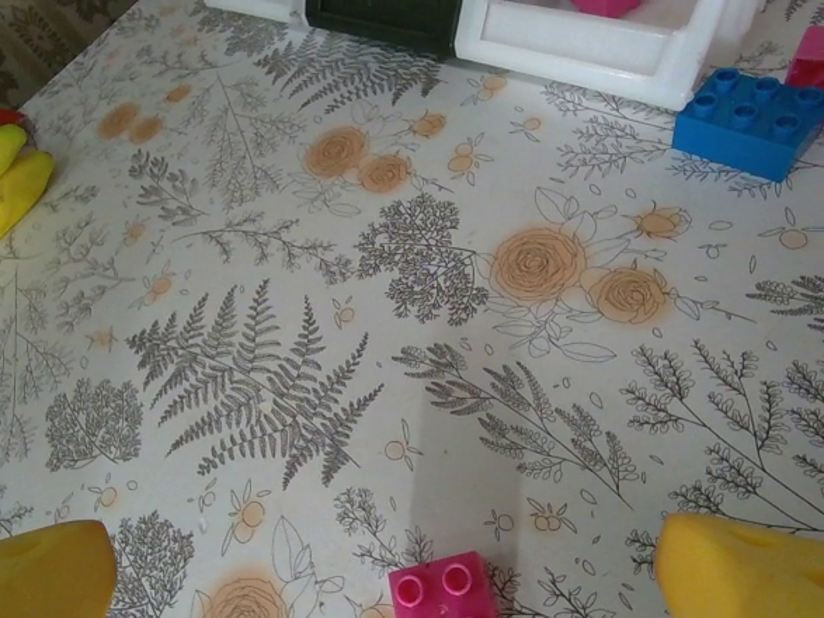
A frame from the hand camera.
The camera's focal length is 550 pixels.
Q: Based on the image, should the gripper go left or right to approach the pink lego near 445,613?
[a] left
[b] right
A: b
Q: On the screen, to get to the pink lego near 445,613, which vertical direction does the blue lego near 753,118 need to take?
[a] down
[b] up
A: a
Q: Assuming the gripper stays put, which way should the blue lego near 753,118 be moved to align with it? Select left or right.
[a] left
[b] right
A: a
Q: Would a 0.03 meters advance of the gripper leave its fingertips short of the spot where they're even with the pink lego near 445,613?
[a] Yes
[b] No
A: a
